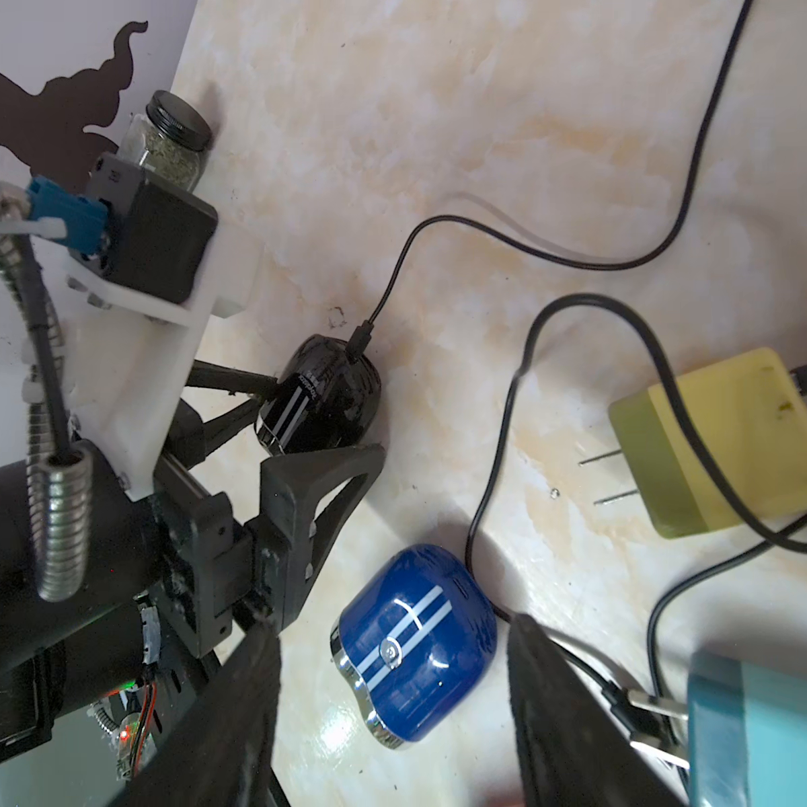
To drag the yellow-green adapter @ 729,440 toward the centre of the photo, which way should it be pulled, right or left?
Left.
Sweeping a ruler's edge bottom-to-top across the picture, which object does it meet first, the blue shaver @ 414,663 or the yellow-green adapter @ 729,440?
The blue shaver.
If you average the pixel positions of the yellow-green adapter @ 729,440 and the blue shaver @ 414,663, is the result to the right or left of the yellow-green adapter @ 729,440?
Left.
If this photo were rotated 180 degrees, which side of the teal adapter @ 798,734 would the blue shaver @ 414,663 be on: right or left?
Right.
